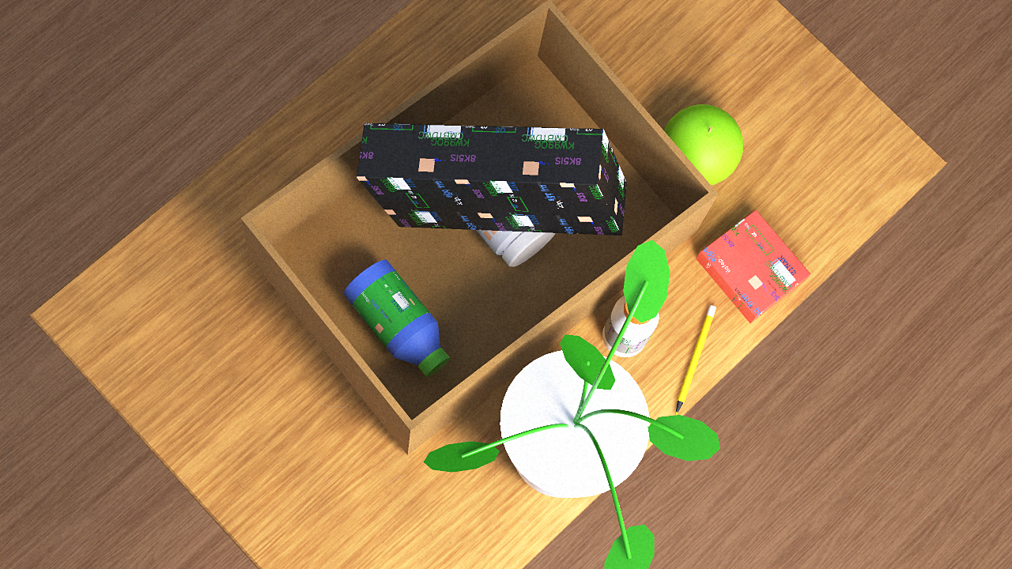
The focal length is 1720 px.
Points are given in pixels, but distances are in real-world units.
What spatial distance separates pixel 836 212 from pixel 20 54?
152.6cm

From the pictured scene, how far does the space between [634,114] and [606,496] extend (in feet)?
3.507

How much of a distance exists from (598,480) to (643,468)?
110.4cm

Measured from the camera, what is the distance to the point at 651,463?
2673 millimetres

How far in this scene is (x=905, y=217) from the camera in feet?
9.263

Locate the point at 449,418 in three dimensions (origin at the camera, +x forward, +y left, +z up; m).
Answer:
(1.686, 0.055, -0.131)

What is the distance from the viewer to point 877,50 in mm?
2906

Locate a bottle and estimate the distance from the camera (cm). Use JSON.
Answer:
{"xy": [397, 317], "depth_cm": 167.8}

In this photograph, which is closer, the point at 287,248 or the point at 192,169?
the point at 287,248

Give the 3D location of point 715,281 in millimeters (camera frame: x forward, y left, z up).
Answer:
(1772, -216, 3)

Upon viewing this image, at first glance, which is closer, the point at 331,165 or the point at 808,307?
the point at 331,165

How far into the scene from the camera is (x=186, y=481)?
1.675 meters

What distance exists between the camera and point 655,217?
178.7 cm

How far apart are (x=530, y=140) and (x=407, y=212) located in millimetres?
176

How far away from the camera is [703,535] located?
8.684 feet

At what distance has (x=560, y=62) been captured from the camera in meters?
1.787

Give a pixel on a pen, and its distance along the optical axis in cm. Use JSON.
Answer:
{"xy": [695, 357], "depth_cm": 174.2}

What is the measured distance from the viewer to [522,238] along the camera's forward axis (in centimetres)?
170.3
